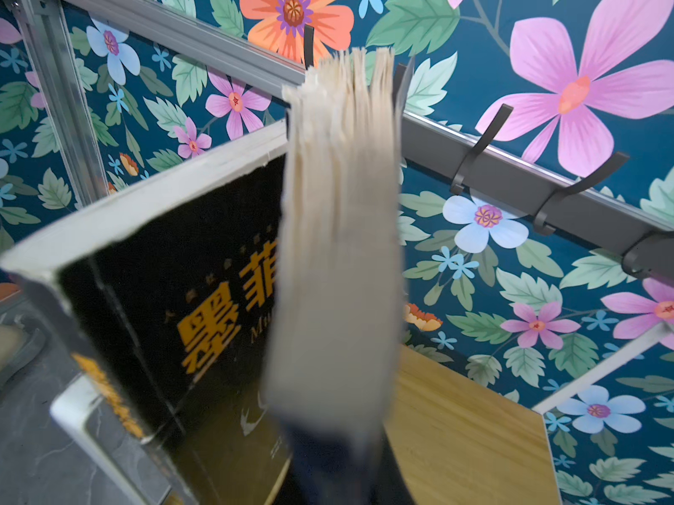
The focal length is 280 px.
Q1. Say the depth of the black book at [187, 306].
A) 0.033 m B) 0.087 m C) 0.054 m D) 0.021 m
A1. B

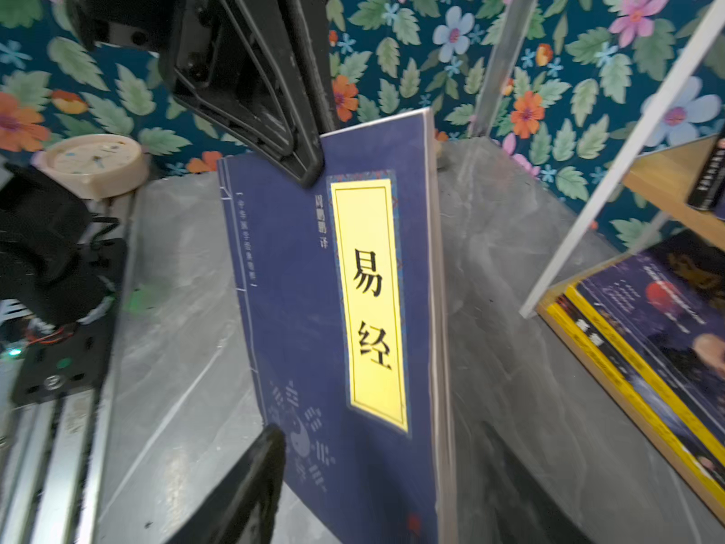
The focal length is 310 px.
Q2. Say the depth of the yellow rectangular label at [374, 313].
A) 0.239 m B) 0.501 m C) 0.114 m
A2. C

